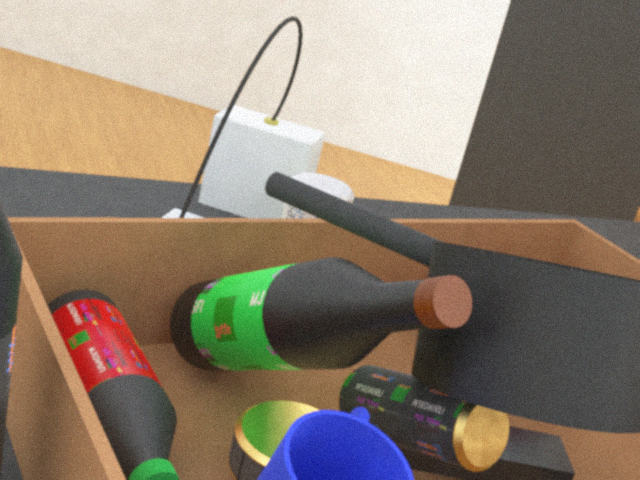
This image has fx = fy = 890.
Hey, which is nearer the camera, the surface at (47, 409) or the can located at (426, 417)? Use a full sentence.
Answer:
Depth-wise, of the surface at (47, 409) and the can located at (426, 417), the nearer is the surface at (47, 409).
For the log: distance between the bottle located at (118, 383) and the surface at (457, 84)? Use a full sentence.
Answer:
The direct distance between the bottle located at (118, 383) and the surface at (457, 84) works out to 3116 mm.
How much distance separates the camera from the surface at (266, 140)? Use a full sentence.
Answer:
Measured from the camera, the surface at (266, 140) is 1036 mm away.
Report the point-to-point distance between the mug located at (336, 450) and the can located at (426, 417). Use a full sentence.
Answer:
The actual distance between the mug located at (336, 450) and the can located at (426, 417) is close to 110 mm.
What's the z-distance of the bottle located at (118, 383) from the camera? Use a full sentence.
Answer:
The range from the camera to the bottle located at (118, 383) is 593 mm.
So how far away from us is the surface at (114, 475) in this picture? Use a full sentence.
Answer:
The distance from the camera to the surface at (114, 475) is 436 mm.
